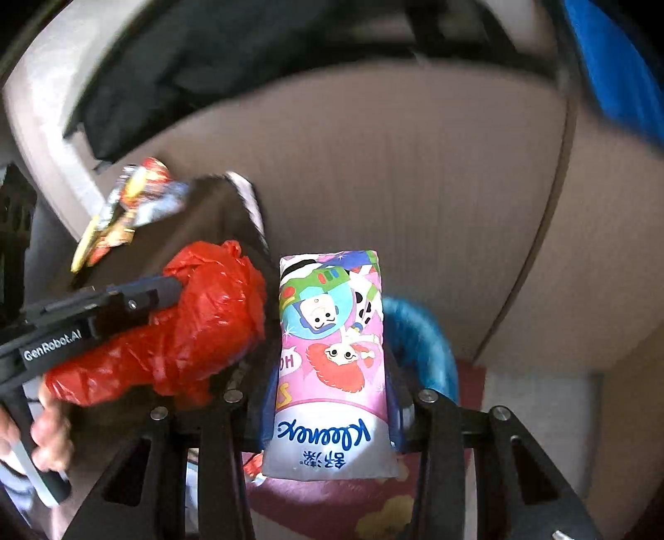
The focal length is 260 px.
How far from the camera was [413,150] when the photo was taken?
19.2 cm

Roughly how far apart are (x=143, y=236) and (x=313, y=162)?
0.680 ft

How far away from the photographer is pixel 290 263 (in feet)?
0.388

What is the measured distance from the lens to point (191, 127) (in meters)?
0.238

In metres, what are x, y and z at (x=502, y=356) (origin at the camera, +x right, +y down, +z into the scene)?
(0.316, 0.138, 0.380)

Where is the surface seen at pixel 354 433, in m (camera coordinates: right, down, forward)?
(0.008, 0.051, 0.074)

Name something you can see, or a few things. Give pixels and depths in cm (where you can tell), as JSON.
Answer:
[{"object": "pink Kleenex tissue pack", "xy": [332, 353], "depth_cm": 9.2}, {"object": "black cloth", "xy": [208, 62]}, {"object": "bin", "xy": [423, 340], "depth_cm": 32.2}, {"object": "red patterned mat", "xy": [373, 511]}]

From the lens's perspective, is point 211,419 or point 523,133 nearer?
point 211,419

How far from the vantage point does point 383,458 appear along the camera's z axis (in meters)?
0.069

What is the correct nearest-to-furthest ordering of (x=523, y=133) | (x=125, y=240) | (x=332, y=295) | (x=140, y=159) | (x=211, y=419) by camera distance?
1. (x=211, y=419)
2. (x=332, y=295)
3. (x=523, y=133)
4. (x=125, y=240)
5. (x=140, y=159)

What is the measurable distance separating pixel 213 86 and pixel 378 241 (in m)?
0.248

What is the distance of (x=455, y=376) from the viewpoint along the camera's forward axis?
0.276 metres

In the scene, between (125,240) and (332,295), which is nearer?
(332,295)

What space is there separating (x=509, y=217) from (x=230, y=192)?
0.299m

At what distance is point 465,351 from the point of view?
41.7 cm

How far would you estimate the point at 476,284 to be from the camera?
283mm

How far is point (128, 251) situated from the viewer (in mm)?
221

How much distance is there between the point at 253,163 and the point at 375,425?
0.917 feet
